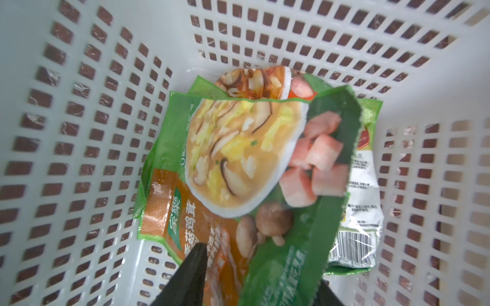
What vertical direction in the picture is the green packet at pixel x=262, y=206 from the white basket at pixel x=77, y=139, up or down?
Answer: down
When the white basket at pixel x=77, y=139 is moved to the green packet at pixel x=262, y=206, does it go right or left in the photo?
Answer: right
